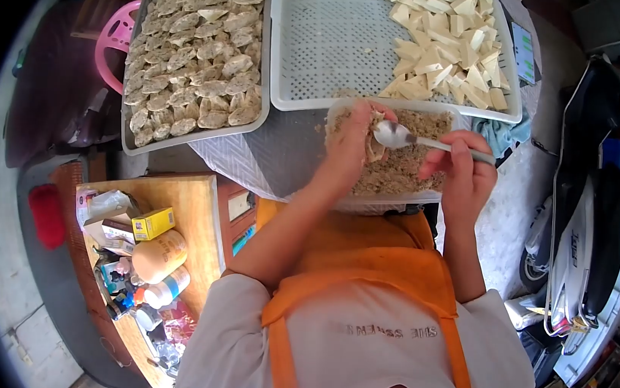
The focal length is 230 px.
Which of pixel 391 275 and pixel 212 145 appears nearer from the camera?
pixel 391 275

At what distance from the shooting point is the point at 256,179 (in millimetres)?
404

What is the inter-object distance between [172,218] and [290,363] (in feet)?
1.862

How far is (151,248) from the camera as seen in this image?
453 mm

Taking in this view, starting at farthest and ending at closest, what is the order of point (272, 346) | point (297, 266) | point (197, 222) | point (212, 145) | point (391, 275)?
point (197, 222), point (212, 145), point (297, 266), point (391, 275), point (272, 346)

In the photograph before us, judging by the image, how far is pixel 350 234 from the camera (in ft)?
1.245

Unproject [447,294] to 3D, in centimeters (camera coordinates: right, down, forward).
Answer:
(15.8, 11.5, 21.8)

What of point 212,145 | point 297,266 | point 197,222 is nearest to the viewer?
point 297,266

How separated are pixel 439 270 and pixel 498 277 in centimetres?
140.4

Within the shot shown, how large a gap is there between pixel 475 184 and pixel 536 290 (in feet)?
4.241

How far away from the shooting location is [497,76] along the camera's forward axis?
11.45 inches

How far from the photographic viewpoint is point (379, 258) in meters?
0.293

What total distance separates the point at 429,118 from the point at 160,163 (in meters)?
1.367

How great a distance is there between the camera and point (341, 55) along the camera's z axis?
348 mm

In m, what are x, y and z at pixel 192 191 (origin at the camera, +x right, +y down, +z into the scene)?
(-0.315, -0.011, 0.570)

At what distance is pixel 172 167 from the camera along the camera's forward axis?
113.1 cm

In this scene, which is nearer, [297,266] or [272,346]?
[272,346]

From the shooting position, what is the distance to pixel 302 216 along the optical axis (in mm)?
279

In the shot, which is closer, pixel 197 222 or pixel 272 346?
pixel 272 346

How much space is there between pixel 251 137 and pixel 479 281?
1.483 feet

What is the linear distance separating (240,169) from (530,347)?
5.724 ft

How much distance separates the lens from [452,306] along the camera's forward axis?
0.658 feet

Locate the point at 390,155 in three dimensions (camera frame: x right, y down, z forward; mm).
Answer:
(126, -63, 352)
